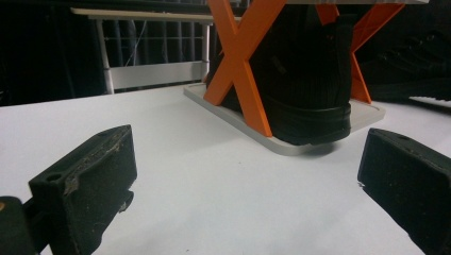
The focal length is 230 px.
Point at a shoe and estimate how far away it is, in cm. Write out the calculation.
Location: (301, 68)
Edge pixels: (298, 145), (302, 36)
Apparent size = √((302 − 298)² + (145 − 36)²) = 109 px
True size ≈ 12.8 cm
Depth = focal length × true size / apparent size = 230 × 12.8 / 109 = 27.0 cm
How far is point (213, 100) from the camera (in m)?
0.338
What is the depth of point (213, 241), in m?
0.149
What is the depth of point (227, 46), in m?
0.282
